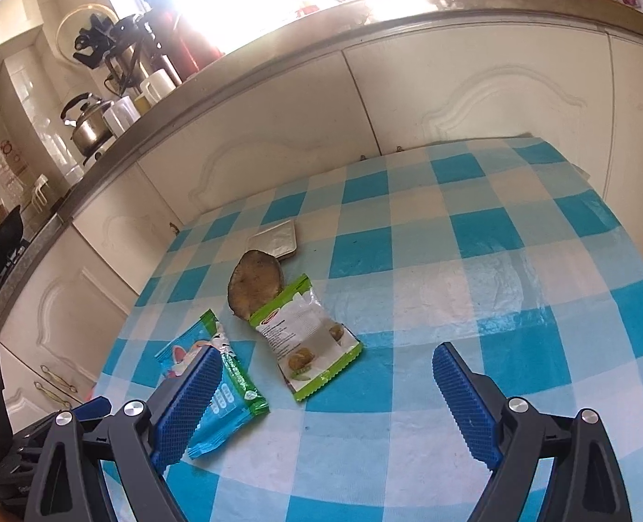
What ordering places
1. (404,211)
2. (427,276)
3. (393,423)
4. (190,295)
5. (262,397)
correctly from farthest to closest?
1. (190,295)
2. (404,211)
3. (427,276)
4. (262,397)
5. (393,423)

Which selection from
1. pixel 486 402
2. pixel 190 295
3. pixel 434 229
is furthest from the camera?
pixel 190 295

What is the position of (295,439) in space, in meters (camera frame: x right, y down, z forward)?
(-0.017, 0.110, 0.151)

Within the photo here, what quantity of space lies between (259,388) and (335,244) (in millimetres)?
150

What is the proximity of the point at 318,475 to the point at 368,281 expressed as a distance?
0.485 feet

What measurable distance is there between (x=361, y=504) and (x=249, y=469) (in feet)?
0.25

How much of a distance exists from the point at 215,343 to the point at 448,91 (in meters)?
0.38

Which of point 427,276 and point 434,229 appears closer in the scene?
point 427,276

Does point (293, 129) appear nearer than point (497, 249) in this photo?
No

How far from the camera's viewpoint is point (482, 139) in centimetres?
31.6

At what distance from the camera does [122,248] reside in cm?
62.8

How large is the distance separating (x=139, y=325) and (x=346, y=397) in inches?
11.82

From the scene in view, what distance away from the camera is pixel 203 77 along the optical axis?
295 mm

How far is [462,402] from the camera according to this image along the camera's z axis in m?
0.08

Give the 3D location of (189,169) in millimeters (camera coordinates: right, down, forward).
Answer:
(-225, -157, 431)

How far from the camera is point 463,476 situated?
0.10m

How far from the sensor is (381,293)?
210 mm

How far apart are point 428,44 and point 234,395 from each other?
404mm

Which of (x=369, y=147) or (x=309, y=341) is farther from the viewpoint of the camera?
(x=369, y=147)

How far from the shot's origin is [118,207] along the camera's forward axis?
0.52 m

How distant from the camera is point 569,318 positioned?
0.422 feet

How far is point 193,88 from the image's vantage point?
0.31 m

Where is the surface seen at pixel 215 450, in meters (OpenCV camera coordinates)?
(-0.077, 0.134, 0.161)
